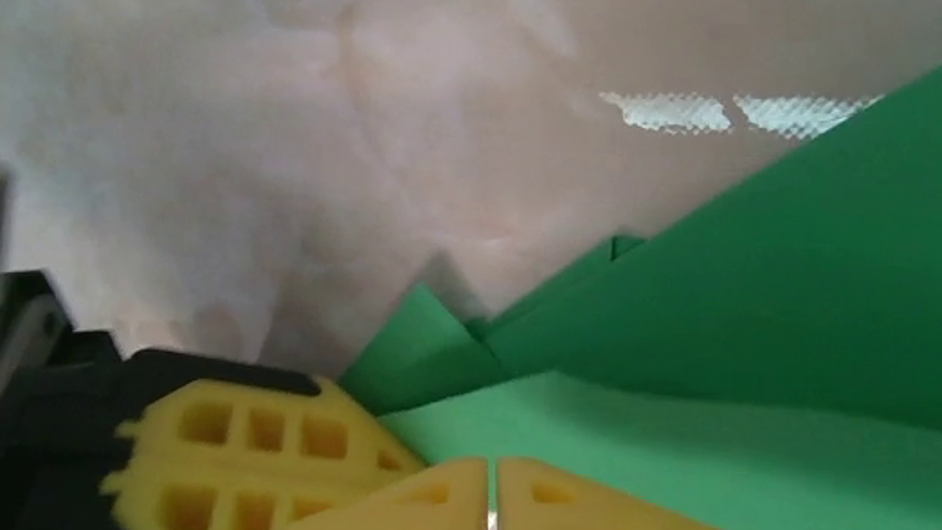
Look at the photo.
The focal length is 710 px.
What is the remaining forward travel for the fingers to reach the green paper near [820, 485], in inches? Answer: 0.3 in
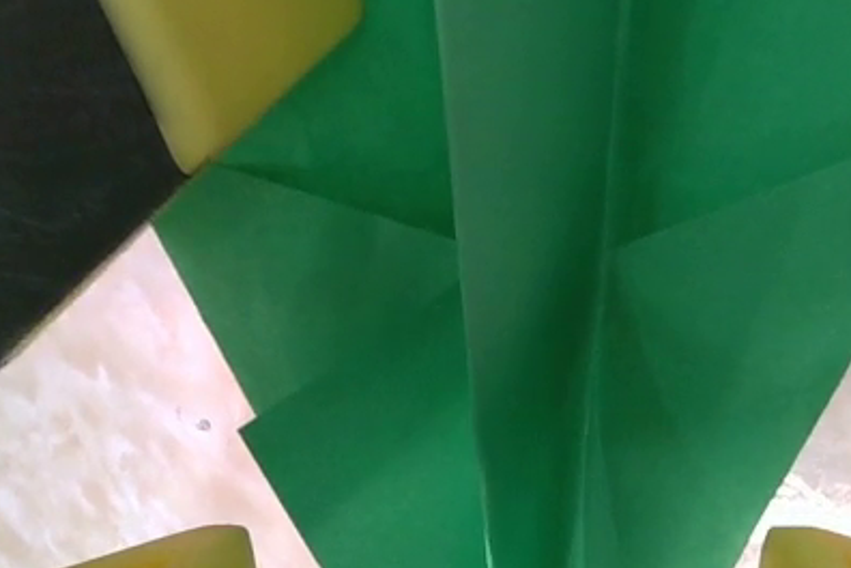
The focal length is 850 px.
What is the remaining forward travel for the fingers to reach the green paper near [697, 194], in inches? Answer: 1.6 in
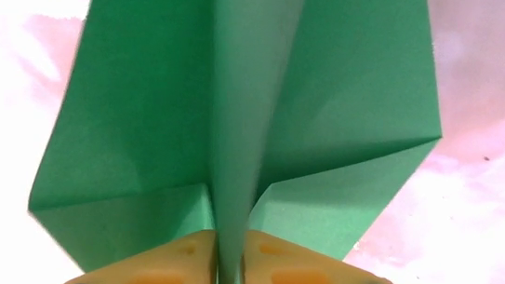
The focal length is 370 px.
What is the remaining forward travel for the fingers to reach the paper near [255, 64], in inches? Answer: 1.0 in
